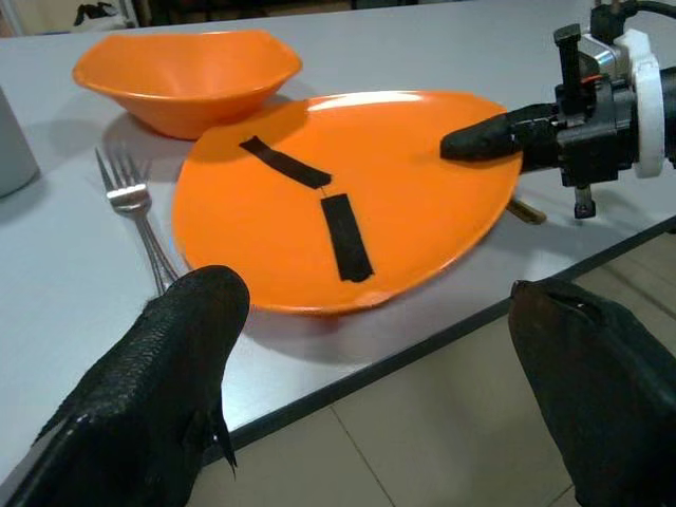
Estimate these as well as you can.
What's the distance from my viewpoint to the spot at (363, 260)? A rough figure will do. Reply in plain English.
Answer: That's 23cm.
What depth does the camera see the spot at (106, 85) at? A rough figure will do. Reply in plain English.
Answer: 34cm or so.
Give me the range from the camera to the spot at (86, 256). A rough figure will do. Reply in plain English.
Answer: The depth is 26cm.
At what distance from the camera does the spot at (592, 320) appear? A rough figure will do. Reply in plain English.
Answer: The depth is 7cm.
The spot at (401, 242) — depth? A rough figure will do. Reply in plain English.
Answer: Maybe 24cm.
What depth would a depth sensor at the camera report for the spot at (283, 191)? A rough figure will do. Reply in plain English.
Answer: Maybe 29cm.
